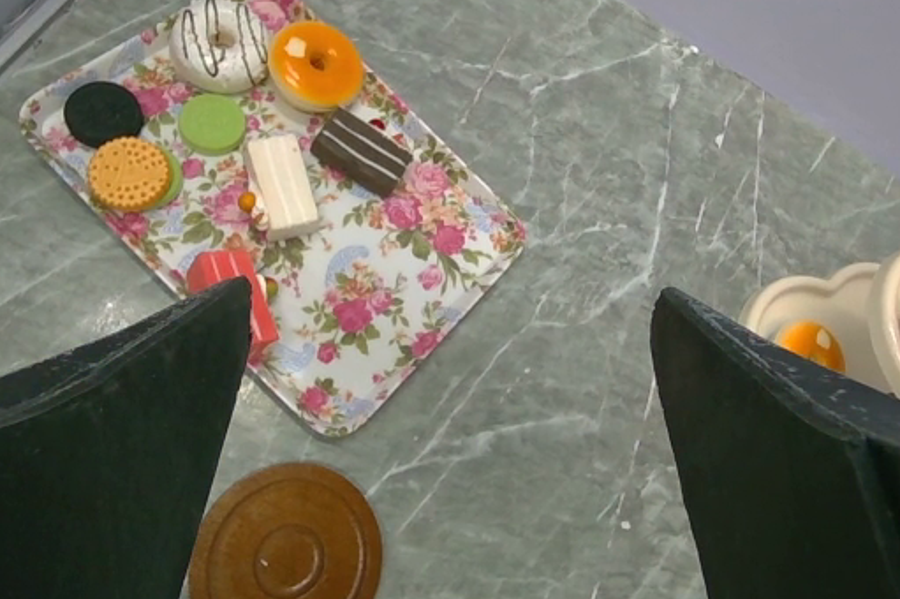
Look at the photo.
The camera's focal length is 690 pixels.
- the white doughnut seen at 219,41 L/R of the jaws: left
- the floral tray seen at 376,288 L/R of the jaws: left
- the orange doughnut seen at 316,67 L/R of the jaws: left
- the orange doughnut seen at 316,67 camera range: 19.9 in
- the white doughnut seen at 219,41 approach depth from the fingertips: 12.9 in
